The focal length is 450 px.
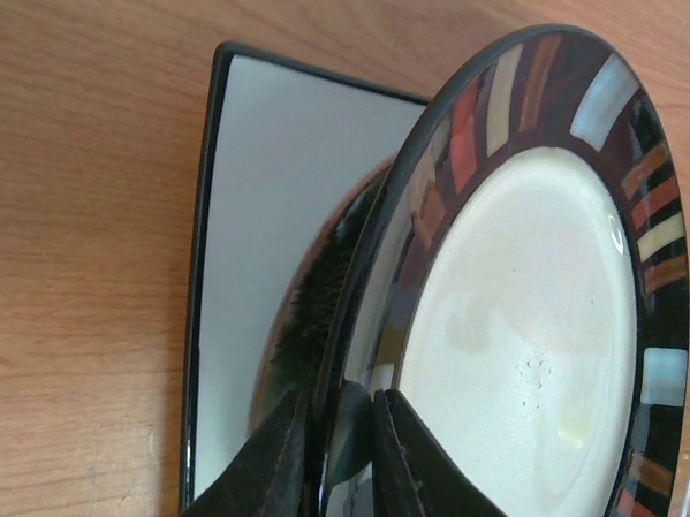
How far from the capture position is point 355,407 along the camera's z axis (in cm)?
8.4

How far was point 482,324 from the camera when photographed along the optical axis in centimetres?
15.0

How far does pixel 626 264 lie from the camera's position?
19.2 centimetres

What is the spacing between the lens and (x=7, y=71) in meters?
0.109

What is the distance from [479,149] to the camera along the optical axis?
0.119m

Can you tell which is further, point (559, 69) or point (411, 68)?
point (411, 68)

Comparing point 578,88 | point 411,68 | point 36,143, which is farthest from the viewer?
point 411,68

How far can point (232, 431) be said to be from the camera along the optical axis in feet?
0.415

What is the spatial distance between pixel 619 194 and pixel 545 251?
0.045 m

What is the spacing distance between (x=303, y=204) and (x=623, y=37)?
225 mm

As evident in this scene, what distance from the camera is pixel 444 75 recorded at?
182 mm

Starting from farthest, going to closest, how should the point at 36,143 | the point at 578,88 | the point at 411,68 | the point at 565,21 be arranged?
the point at 565,21 > the point at 411,68 > the point at 578,88 > the point at 36,143

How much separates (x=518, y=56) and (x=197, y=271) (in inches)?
3.91

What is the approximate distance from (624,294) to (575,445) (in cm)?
6.7

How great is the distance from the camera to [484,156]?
0.124 metres

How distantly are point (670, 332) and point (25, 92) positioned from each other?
0.852 ft

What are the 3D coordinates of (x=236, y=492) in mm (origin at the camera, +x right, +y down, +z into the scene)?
(-13, 28, 54)

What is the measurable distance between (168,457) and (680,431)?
220mm

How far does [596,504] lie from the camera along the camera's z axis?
19.5 centimetres

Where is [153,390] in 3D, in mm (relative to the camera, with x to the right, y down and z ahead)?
(-58, 40, 135)

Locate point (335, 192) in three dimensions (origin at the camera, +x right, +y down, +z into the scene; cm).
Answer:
(-0.3, -1.9, 13.4)

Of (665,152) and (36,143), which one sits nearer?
(36,143)
